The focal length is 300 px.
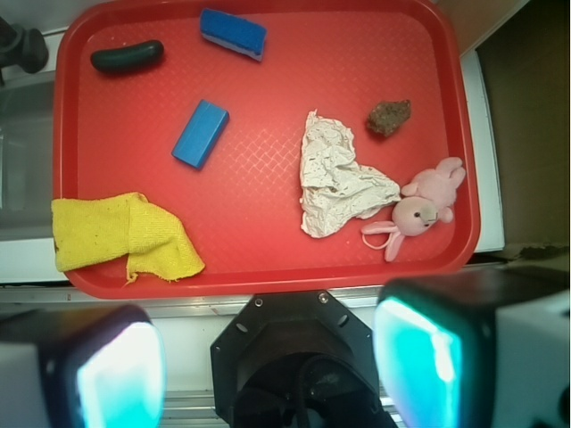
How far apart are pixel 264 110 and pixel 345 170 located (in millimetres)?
103

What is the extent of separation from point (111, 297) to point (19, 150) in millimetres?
204

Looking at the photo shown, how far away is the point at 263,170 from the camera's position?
0.30 metres

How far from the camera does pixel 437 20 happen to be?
0.971 ft

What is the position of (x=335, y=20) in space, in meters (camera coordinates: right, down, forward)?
(0.070, -0.215, 0.307)

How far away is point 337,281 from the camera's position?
272 mm

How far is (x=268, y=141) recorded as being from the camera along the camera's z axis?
29.9 centimetres

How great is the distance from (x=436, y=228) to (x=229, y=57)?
0.28 m

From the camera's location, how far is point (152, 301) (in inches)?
11.40

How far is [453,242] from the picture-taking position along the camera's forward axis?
29.1 centimetres

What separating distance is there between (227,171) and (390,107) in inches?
6.87

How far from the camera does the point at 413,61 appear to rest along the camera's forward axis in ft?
1.00

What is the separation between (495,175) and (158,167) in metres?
0.36

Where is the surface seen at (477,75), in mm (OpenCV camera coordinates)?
(233, -161, 311)

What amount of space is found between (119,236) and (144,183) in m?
0.06

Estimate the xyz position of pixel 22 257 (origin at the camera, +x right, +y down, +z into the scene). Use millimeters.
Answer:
(-272, 43, 302)

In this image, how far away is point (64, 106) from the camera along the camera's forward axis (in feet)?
0.94

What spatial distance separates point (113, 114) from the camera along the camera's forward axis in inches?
11.79
